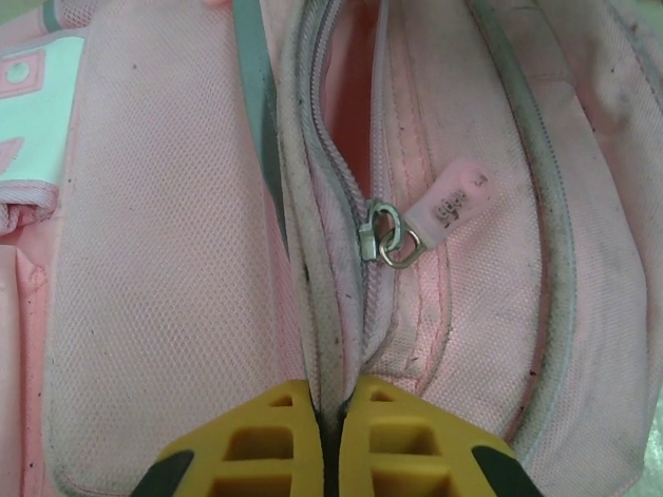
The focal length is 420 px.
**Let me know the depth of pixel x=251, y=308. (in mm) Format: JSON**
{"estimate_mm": 111}

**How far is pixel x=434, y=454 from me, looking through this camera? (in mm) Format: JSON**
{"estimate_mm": 62}

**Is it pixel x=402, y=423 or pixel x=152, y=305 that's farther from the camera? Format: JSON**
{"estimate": "pixel x=152, y=305"}

